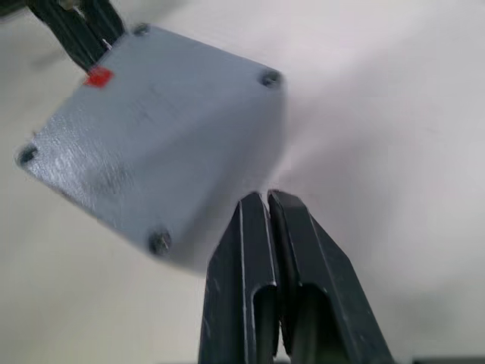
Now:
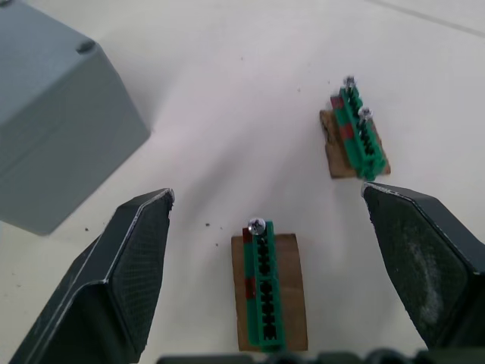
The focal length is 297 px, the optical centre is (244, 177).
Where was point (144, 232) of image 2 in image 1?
on the gripper
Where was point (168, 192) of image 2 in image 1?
on the gripper
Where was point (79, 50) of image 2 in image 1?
moved
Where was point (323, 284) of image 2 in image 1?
out of view
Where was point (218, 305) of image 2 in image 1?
out of view
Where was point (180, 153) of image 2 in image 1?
hidden
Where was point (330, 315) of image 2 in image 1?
out of view
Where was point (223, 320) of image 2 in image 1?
out of view
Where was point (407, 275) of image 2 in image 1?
on the gripper
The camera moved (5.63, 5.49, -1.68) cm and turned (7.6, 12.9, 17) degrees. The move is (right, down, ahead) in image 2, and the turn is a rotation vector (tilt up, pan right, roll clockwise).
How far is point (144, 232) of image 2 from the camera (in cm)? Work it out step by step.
Match in image 1: it moves with the camera, so can't triangulate
Estimated depth ≈ 7.5 cm
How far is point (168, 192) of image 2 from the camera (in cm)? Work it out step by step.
Match in image 1: it moves with the camera, so can't triangulate
Estimated depth ≈ 10.2 cm
